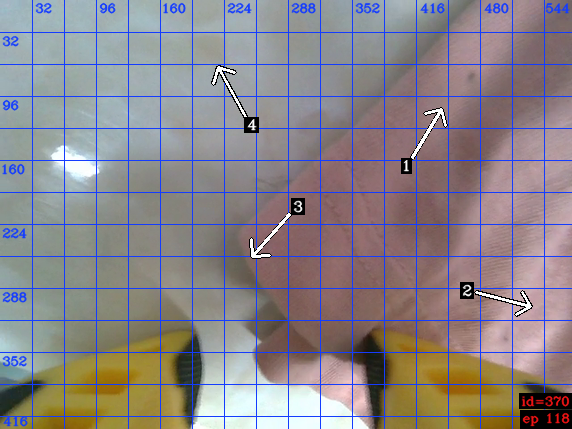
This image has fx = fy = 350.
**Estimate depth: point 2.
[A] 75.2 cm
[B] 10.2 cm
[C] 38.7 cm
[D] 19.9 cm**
B

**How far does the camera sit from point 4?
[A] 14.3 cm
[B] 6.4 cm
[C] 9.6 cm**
B

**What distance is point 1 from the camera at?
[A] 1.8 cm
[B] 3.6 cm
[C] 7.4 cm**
C

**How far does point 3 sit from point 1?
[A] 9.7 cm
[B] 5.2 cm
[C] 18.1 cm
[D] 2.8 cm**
B

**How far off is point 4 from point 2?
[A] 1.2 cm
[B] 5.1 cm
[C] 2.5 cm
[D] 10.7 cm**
D

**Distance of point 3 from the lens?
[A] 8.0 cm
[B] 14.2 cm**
A

